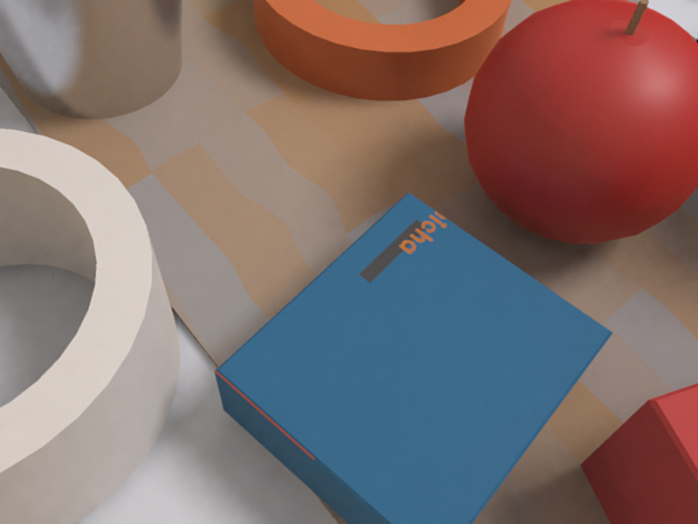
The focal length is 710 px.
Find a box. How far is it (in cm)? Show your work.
Location: (409, 372)
Edge pixels: (311, 489), (489, 249)
Span in pixels = √((489 - 311)² + (489 - 249)²) = 299 px
True span ≈ 8.3 cm
Distance = focal length · true span / span in pixels = 710 · 8.3 / 299 = 19.7 cm
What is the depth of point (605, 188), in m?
0.196
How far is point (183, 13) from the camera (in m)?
0.299
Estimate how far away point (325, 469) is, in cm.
16.9
